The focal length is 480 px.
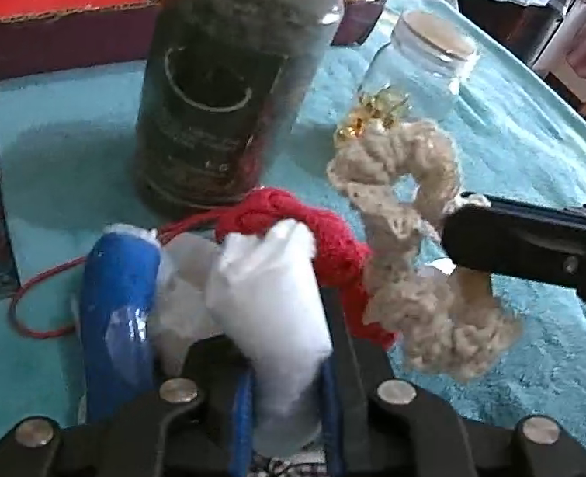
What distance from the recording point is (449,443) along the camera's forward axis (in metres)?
0.07

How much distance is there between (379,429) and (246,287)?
35mm

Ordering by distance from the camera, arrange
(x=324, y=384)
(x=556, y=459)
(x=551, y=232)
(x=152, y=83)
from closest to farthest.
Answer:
(x=556, y=459)
(x=324, y=384)
(x=551, y=232)
(x=152, y=83)

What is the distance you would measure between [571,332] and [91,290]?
22.0 cm

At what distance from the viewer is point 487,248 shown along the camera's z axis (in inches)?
5.12

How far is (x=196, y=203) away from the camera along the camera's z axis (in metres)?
0.17

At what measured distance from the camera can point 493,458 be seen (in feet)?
0.23

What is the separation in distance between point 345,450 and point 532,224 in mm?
87

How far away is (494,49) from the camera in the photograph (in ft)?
1.38

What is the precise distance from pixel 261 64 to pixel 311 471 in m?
0.12

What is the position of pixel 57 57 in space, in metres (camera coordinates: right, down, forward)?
(-0.114, -0.084, 0.197)

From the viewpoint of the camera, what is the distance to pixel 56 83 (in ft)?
0.67

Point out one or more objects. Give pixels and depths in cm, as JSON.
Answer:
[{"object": "white cotton wad", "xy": [273, 303], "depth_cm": 8.7}]

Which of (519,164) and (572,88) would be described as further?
(572,88)

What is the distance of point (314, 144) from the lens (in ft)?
0.78

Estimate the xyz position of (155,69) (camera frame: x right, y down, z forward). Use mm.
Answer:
(-44, -53, 141)

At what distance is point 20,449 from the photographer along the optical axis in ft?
0.21

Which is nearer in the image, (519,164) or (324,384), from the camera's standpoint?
(324,384)
